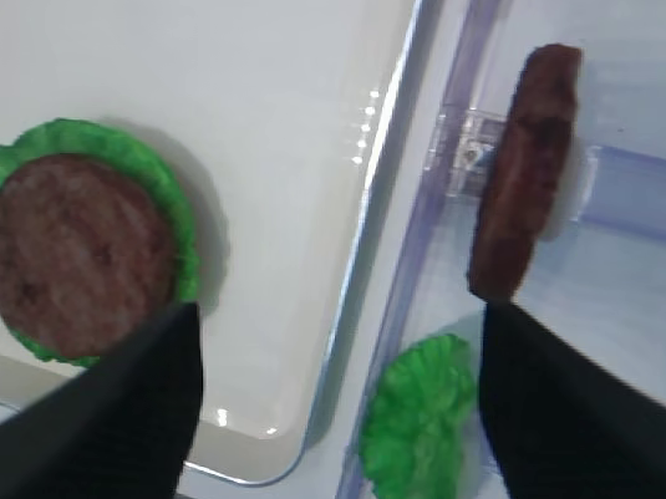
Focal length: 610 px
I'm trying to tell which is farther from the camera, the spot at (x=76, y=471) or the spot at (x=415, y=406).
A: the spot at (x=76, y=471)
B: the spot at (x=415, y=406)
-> B
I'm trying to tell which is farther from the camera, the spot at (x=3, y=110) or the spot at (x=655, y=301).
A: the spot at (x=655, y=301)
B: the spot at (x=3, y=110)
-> B
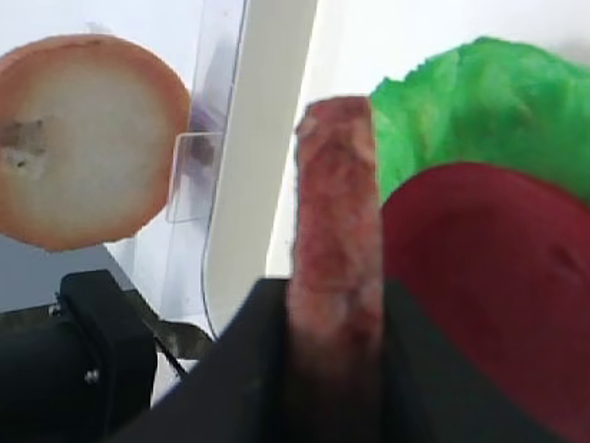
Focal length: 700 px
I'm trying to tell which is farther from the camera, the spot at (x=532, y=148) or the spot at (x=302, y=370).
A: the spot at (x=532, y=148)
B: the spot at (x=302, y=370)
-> A
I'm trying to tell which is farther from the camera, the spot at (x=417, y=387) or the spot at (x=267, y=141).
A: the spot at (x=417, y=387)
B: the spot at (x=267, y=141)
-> B
